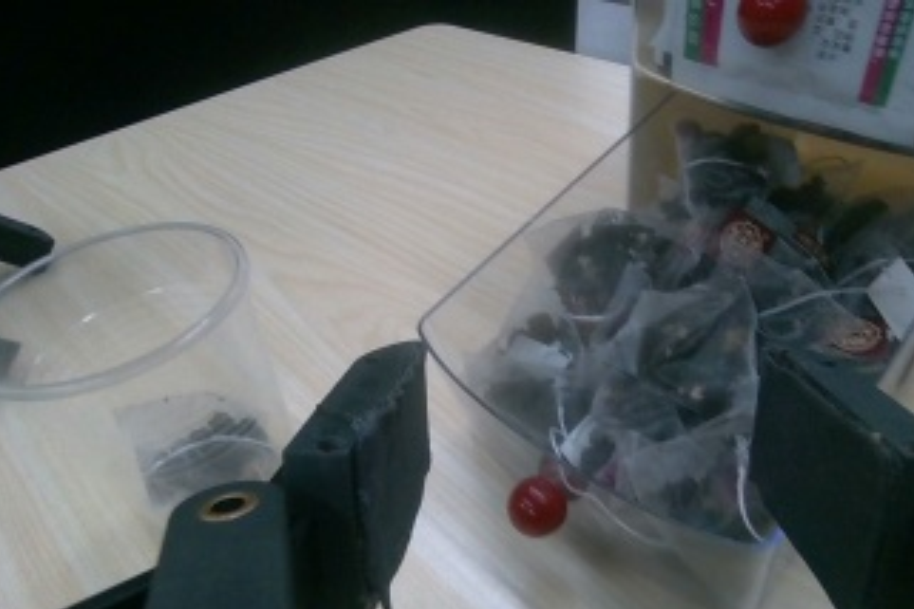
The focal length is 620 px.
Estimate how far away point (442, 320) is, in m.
0.198
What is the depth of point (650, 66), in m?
0.212
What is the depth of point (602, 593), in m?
0.191
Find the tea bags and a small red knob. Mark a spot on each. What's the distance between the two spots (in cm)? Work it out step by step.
Tea bags: at (659, 365), depth ≈ 18.3 cm
Small red knob: at (536, 505), depth ≈ 17.4 cm
Gap across the image ≈ 5.3 cm
Depth gap = 18.3 − 17.4 = 0.9 cm
Distance = √(gap across the image² + depth gap²) = √(5.3² + 0.9²) = 5.4 cm
